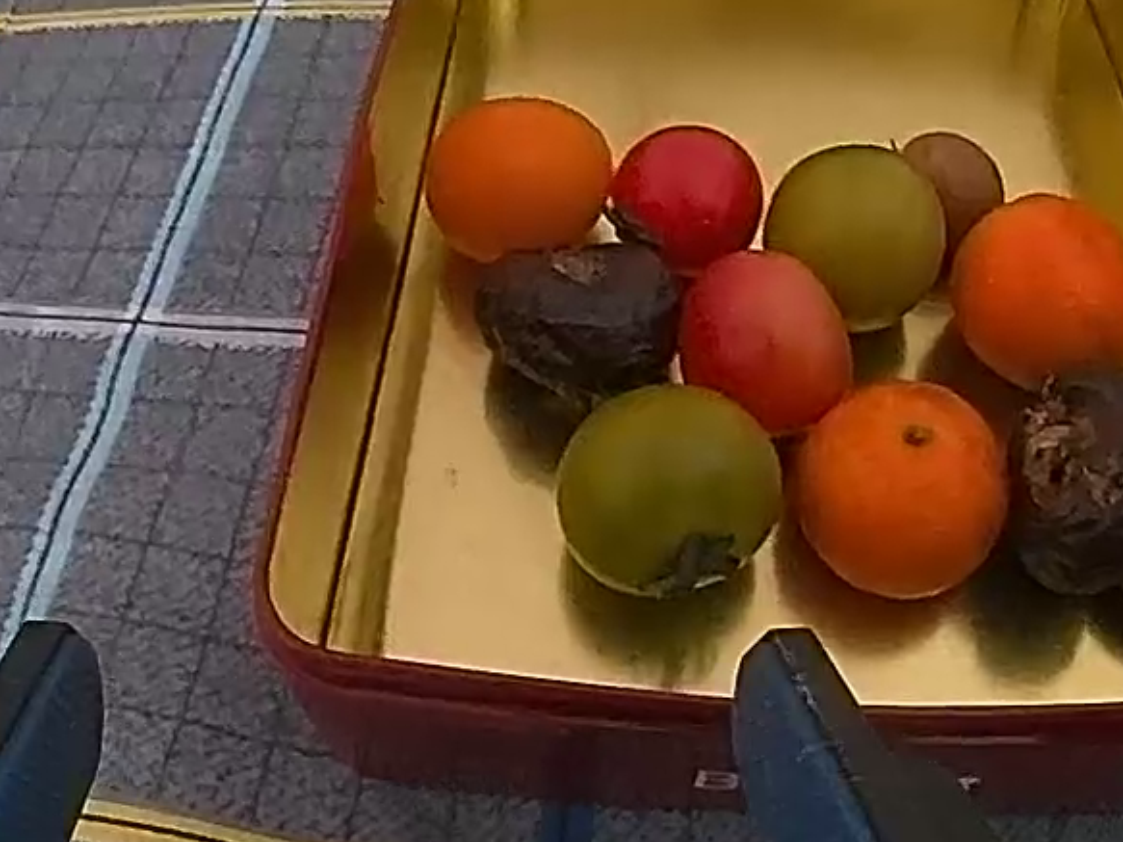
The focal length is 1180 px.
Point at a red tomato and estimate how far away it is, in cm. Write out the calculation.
Pixel: (765, 328)
Edges: (689, 288), (849, 388)
Apparent span = sqrt((849 - 689)^2 + (388 - 288)^2) = 189 px
Real span: about 3.3 cm
Depth = focal length * real span / apparent span = 1180 * 3.3 / 189 = 20.6 cm
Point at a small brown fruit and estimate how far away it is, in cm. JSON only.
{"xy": [1106, 459], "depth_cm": 16.6}
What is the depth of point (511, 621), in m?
0.200
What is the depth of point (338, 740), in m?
0.178
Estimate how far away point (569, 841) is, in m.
0.178
